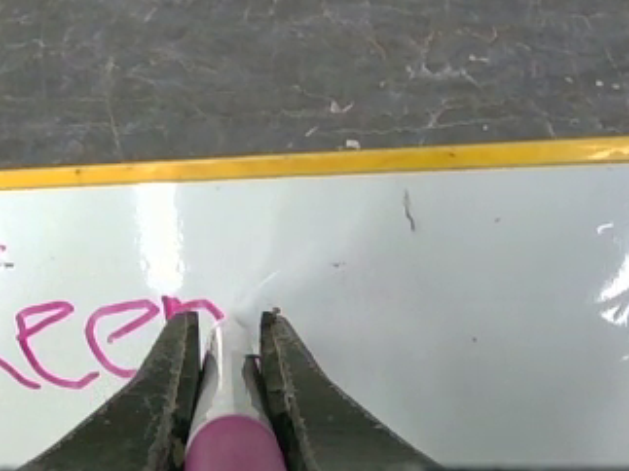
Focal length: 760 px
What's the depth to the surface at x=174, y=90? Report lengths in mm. 423 mm from the camera.
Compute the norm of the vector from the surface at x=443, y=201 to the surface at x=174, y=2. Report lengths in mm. Roughly 316 mm in a straight line.
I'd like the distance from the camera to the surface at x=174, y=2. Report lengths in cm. About 45.6 cm from the camera.
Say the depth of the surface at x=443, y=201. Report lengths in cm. Maybe 19.4 cm.
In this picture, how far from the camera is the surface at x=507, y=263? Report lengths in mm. Maybe 193 mm.
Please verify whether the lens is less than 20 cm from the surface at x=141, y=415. yes
